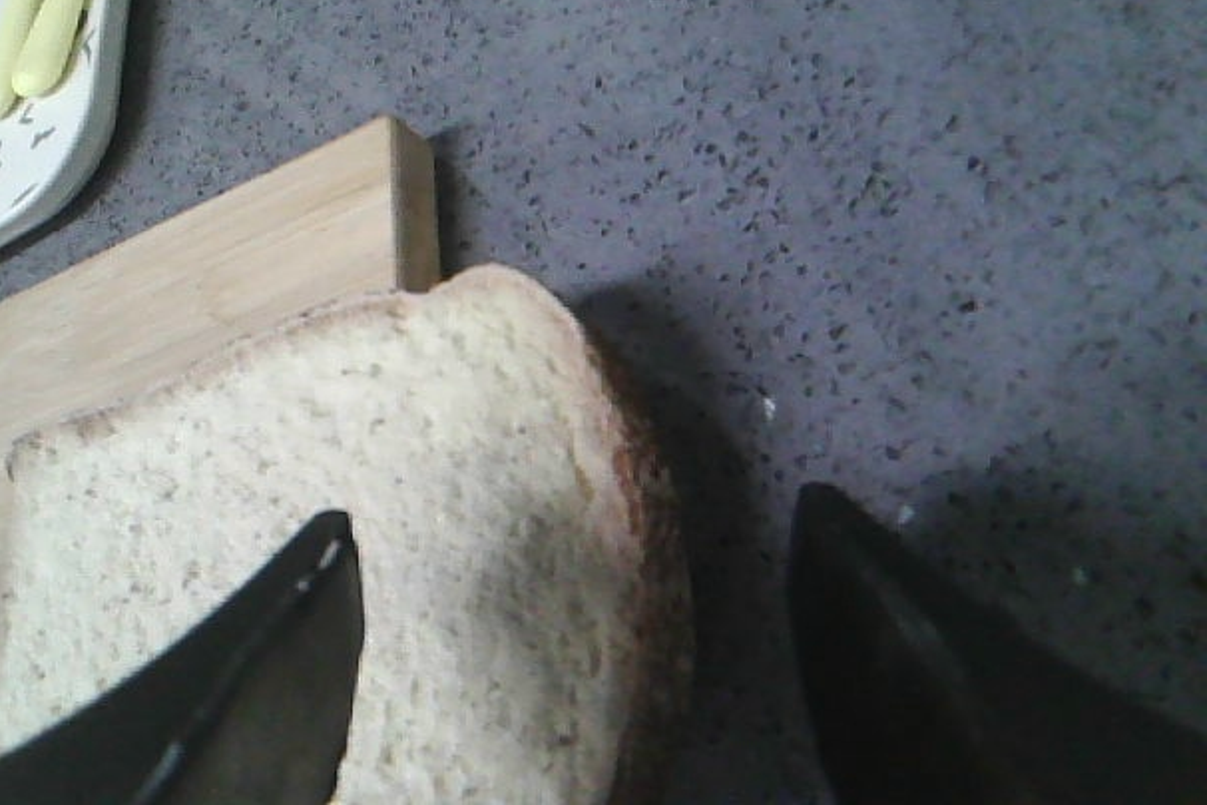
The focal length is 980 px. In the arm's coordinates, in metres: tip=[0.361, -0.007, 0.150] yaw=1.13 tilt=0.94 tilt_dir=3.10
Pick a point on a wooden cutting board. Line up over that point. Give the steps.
Wooden cutting board: at (337, 222)
Going straight down, the gripper lands at: (656, 599)
Error right in the picture ≈ -0.077 m
Error up in the picture ≈ 0.091 m
Picture right, in the arm's axes = (cos(yaw), sin(yaw)) = (cos(1.13), sin(1.13)) = (0.427, 0.904)
Picture up, in the arm's axes = (-sin(yaw), cos(yaw)) = (-0.904, 0.427)
Move = error right · picture right + error up · picture up = -0.077 · (0.427, 0.904) + 0.091 · (-0.904, 0.427) = (-0.115, -0.031) m
Goal = tip + move = (0.361, -0.007) + (-0.115, -0.031) = (0.246, -0.038) m
Distance to move = √((-0.115)² + (-0.031)²) = 0.119 m
Lined up already (within 0.02 m)? 0.119 ≥ 0.02, so no
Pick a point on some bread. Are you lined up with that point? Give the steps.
Bread: at (453, 415)
Going straight down, the gripper lands at: (656, 599)
Error right in the picture ≈ -0.031 m
Error up in the picture ≈ 0.032 m
Picture right, in the arm's axes = (cos(yaw), sin(yaw)) = (cos(1.13), sin(1.13)) = (0.427, 0.904)
Picture up, in the arm's axes = (-sin(yaw), cos(yaw)) = (-0.904, 0.427)
Move = error right · picture right + error up · picture up = -0.031 · (0.427, 0.904) + 0.032 · (-0.904, 0.427) = (-0.042, -0.014) m
Goal = tip + move = (0.361, -0.007) + (-0.042, -0.014) = (0.319, -0.021) m
Distance to move = √((-0.042)² + (-0.014)²) = 0.044 m
Lined up (within 0.02 m)? 0.044 ≥ 0.02, so no
